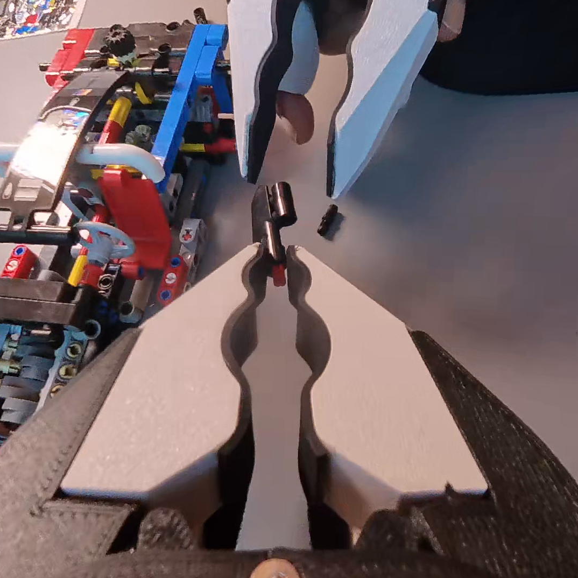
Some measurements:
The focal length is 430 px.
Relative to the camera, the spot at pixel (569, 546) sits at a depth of 0.059 m.
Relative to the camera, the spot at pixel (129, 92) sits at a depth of 0.208 m.
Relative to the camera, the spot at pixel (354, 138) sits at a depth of 0.150 m.
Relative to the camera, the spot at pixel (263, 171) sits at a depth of 0.234 m.
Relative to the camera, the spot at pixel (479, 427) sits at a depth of 0.075 m.
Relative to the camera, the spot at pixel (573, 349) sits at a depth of 0.174 m.
